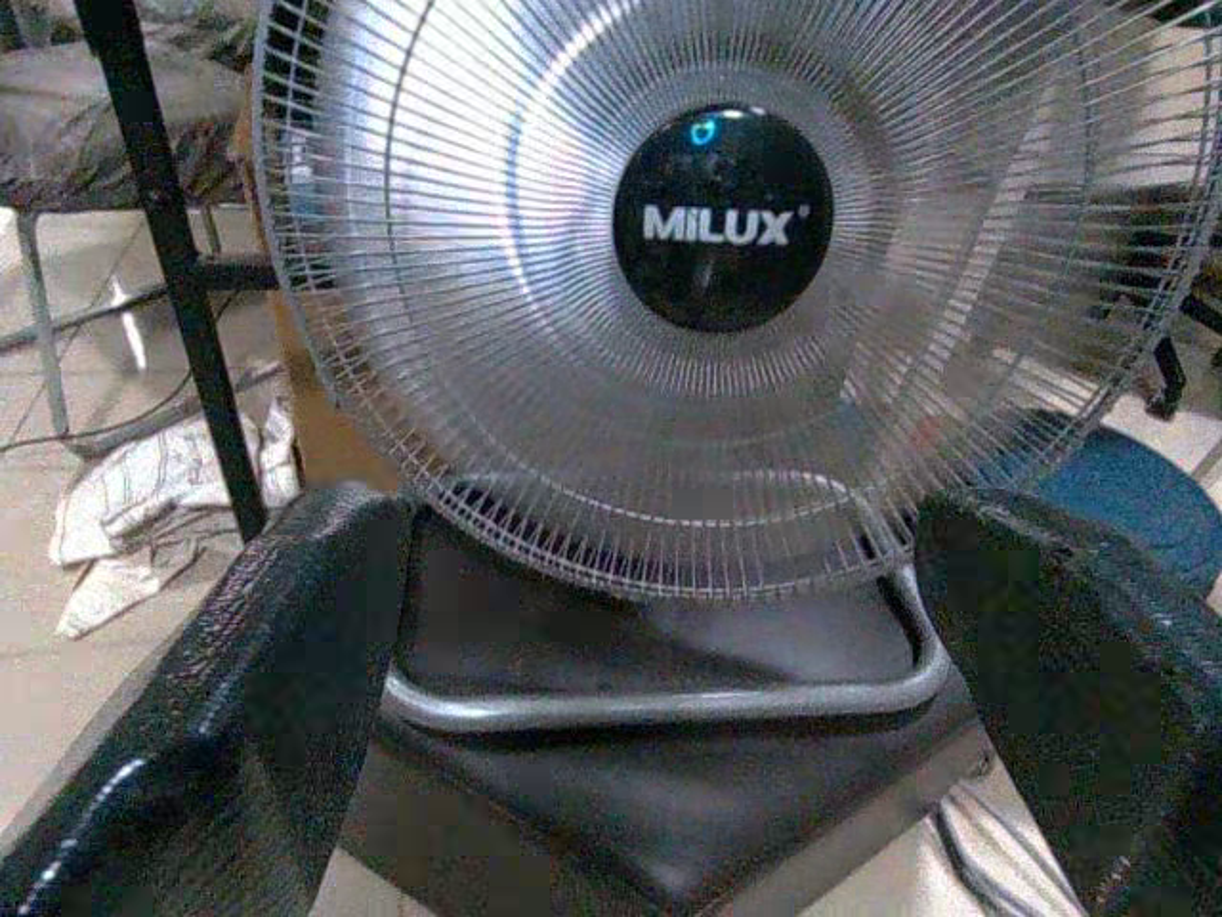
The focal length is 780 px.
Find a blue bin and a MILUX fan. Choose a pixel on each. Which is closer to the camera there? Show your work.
Blue bin: pixel (1127, 497), depth ≈ 72.7 cm
MILUX fan: pixel (718, 285), depth ≈ 33.4 cm
Comparison: 33.4 < 72.7
Closer: MILUX fan
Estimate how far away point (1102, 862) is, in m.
0.072
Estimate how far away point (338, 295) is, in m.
0.395
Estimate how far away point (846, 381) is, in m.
0.370
